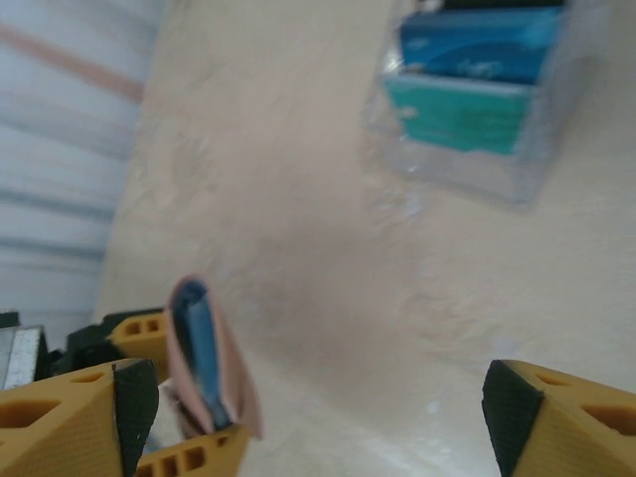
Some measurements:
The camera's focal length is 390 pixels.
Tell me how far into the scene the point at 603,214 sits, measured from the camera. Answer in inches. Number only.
7.9
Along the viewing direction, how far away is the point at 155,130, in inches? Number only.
23.2
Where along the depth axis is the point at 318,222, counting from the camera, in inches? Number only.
13.2
